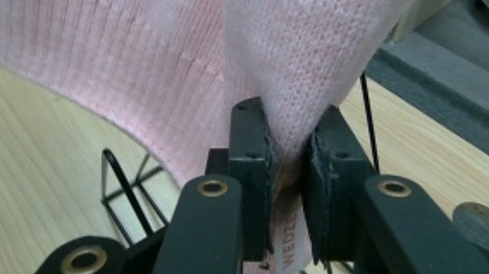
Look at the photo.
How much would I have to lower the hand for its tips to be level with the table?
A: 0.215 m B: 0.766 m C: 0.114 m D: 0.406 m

A

